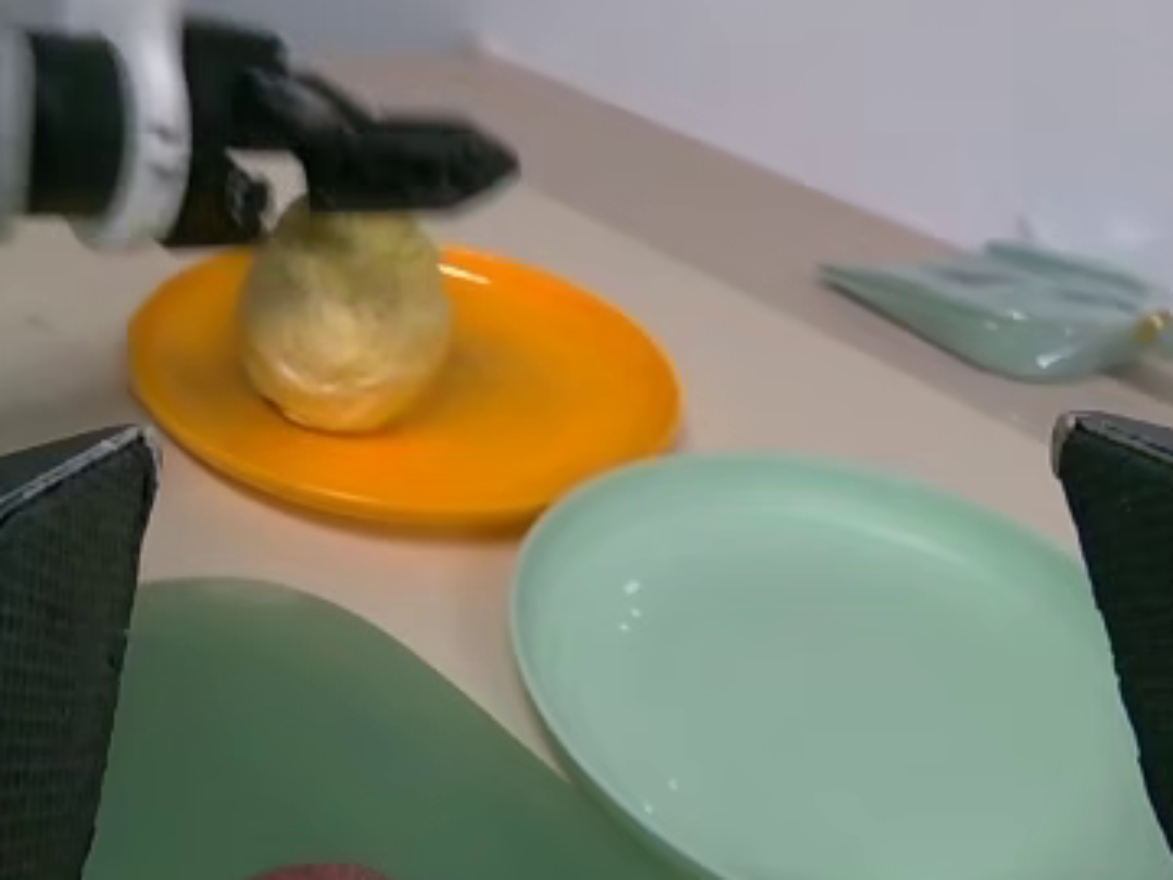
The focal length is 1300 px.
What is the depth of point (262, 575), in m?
0.374
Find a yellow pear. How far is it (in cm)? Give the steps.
Pixel: (347, 317)
Edge pixels: (329, 430), (366, 208)
Apparent size = √((366 - 329)² + (430 - 208)²) = 225 px
Actual size ≈ 7.3 cm
Distance from the camera = focal length · actual size / apparent size = 1300 · 7.3 / 225 = 42.2 cm
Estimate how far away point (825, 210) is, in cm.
75.0
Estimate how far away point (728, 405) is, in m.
0.511
